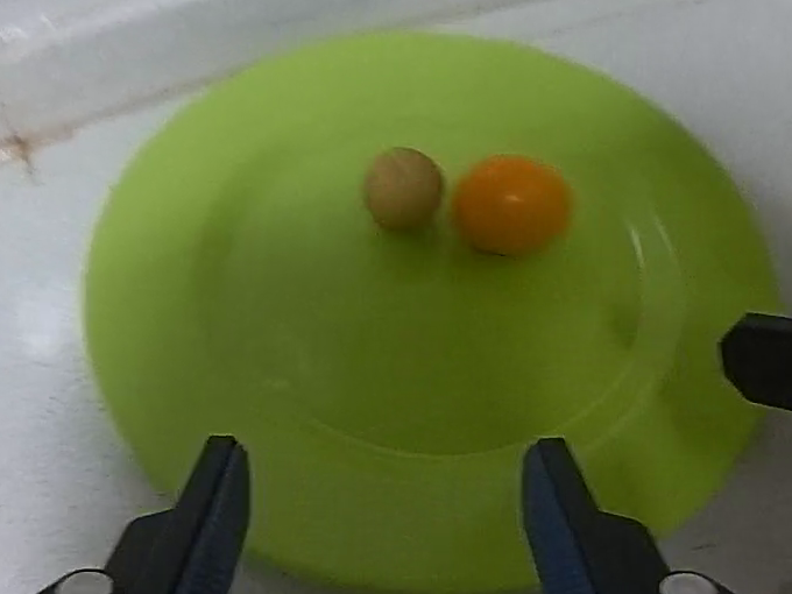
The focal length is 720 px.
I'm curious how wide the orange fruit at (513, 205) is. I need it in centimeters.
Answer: I'd say 3.8cm.
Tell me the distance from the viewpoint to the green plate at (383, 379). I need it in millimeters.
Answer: Depth: 204mm.
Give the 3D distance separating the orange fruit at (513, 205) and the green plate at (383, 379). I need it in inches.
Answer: It comes to 2.6in.
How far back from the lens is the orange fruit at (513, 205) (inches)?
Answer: The orange fruit at (513, 205) sits about 8.6in away.
